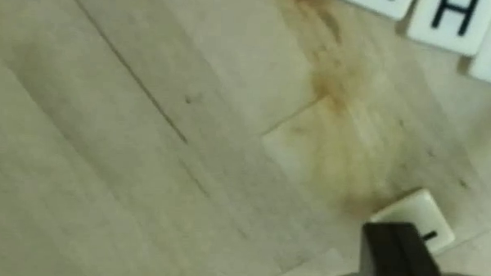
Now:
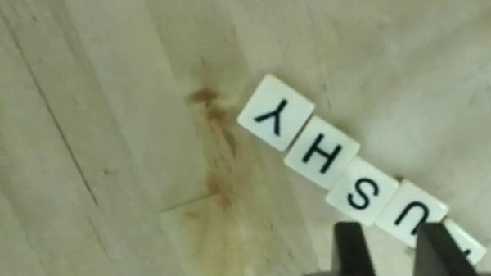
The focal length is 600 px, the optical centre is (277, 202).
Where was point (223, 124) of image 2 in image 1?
[318, 4]
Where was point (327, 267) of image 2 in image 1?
[481, 159]
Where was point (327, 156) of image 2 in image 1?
[463, 10]
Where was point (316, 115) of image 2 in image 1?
out of view
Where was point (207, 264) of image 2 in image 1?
[330, 186]
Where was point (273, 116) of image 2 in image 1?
out of view
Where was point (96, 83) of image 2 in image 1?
out of view
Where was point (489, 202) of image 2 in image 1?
out of view
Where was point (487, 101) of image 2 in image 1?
out of view
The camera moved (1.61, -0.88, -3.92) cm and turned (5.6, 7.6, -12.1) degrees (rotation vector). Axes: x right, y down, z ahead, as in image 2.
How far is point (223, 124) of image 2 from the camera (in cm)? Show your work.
Same point in image 1: (318, 4)
Lens distortion: small
Without the rotation = (318, 4) rotated by (-5.6, -7.6, 12.1) degrees = (272, 72)
Parallax in y = 72 - 124 = -52 px
Pixels from centre = 72 - 202 = -130 px
Depth = (focal length · move down - pixels from centre · move ahead) / parallax = (600 · (-0.88) - (-130) · (-3.92)) / (-52) = (-528 - 509.6) / (-52) = -1037.6 / (-52) = 20.0 cm
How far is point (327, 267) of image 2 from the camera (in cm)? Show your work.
Same point in image 1: (481, 159)
Lens distortion: small
Without the rotation = (481, 159) rotated by (-5.6, -7.6, 12.1) degrees = (394, 252)
Parallax in x = 394 - 327 = 67 px
Pixels from centre = 394 - 277 = 117 px
Depth = (focal length · move right - pixels from centre · move ahead) / parallax = (600 · 1.61 - 117 · (-3.92)) / 67 = (966 - (-458.64)) / 67 = 1424.64 / 67 = 21.3 cm
